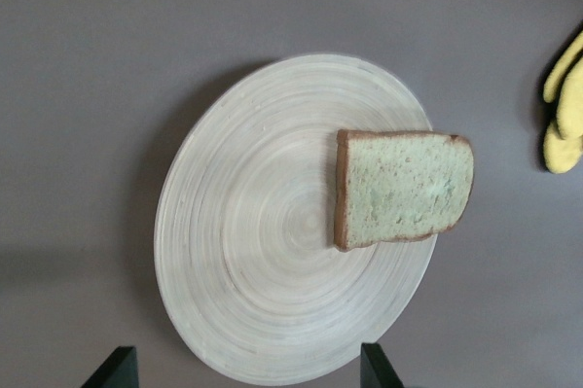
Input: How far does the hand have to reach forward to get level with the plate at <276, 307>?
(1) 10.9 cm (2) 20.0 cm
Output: (2)
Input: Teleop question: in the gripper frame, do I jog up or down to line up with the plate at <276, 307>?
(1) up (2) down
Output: (2)
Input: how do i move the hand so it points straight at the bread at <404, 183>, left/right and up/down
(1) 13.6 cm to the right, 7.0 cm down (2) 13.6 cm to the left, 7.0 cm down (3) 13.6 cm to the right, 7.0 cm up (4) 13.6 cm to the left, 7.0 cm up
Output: (3)
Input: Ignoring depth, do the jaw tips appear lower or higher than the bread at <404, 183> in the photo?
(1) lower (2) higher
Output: (1)
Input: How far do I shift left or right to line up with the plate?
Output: 1.2 cm to the right.
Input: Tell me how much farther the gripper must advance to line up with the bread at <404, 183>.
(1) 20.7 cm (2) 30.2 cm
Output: (1)
